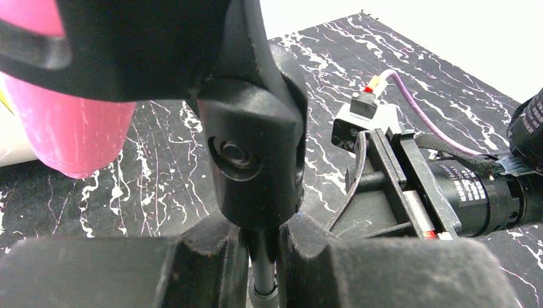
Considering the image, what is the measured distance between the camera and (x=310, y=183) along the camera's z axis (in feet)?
1.288

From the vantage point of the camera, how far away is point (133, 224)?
354mm

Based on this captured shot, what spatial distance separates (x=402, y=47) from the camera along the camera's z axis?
0.614 m

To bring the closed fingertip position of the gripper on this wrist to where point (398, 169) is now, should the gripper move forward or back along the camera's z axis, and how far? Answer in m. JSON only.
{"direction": "forward", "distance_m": 0.034}

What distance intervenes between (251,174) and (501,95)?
64.0cm

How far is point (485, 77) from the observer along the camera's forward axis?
543mm

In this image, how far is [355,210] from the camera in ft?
0.602

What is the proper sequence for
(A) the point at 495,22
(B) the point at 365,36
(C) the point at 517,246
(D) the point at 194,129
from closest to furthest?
(C) the point at 517,246 < (D) the point at 194,129 < (A) the point at 495,22 < (B) the point at 365,36

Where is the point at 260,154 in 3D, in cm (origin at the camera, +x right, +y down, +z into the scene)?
(-0.1, -0.1, 6.1)

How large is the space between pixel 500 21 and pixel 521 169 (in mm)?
508

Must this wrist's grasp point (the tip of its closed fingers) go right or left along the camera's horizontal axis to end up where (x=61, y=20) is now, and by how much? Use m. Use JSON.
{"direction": "left", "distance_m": 0.030}

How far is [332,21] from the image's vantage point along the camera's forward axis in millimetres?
693

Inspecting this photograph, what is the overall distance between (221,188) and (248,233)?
24 millimetres

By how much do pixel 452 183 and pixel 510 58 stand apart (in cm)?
52.6

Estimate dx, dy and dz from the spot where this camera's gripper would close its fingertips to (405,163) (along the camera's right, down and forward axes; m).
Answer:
(0.098, -0.013, 0.040)

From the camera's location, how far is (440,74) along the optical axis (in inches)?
21.69

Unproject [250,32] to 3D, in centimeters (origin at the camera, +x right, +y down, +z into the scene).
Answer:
(-0.3, -2.3, 5.1)

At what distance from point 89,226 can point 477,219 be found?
40.7 centimetres

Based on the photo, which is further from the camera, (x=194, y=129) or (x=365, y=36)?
(x=365, y=36)

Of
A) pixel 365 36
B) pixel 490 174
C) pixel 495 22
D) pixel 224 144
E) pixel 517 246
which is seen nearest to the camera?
pixel 224 144

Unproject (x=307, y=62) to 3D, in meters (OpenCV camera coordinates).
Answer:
(0.087, -0.198, 0.581)

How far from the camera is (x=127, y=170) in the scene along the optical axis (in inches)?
16.05

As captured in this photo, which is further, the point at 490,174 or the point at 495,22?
the point at 495,22

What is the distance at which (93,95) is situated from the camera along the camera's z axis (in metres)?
0.050

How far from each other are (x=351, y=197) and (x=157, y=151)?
33.6 centimetres

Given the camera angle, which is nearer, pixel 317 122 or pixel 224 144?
pixel 224 144

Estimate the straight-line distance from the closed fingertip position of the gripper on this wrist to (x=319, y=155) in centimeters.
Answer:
28.8
